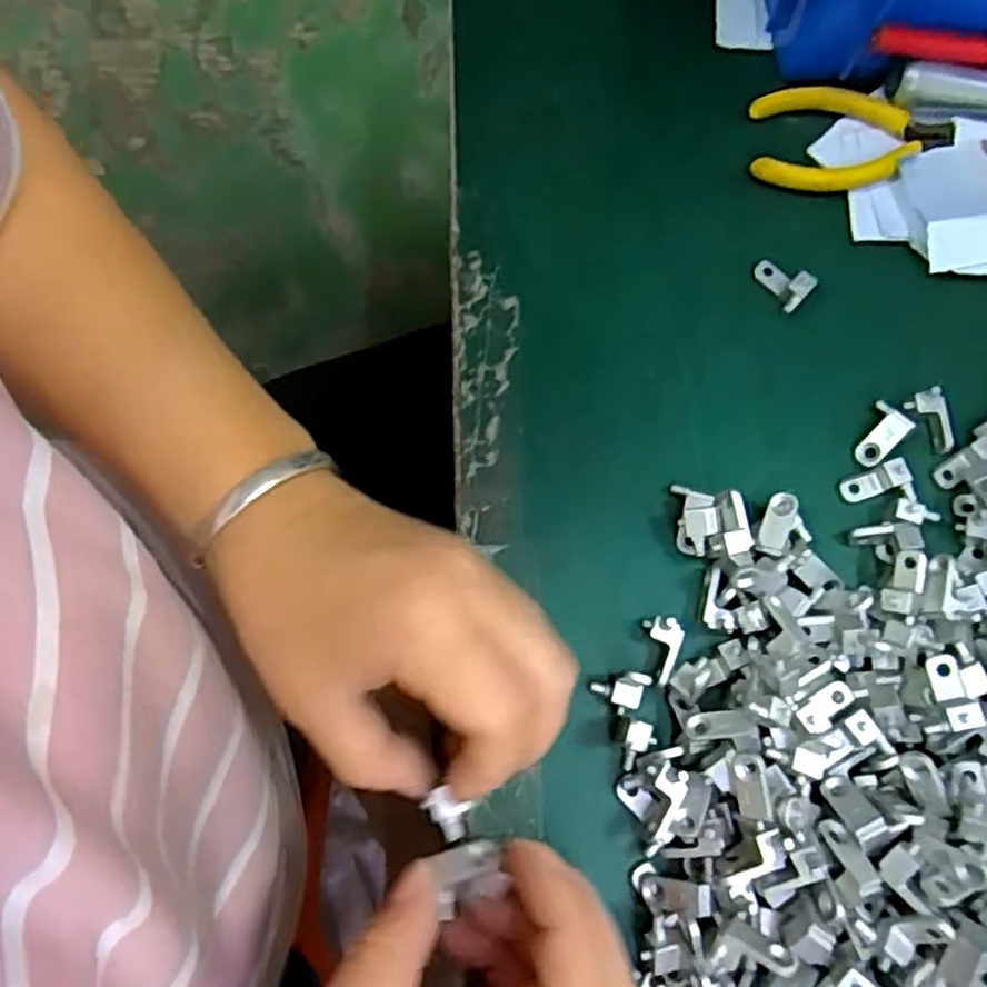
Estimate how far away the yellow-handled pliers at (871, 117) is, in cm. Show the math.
Edges: (749, 171), (952, 127)
True size across the view: about 8.7 cm
Size in pixels = sqrt((952 - 749)^2 + (171 - 127)^2) = 208 px
Focal length: about 810 px
Depth = focal length * true size / size in pixels = 810 * 8.7 / 208 = 33.9 cm
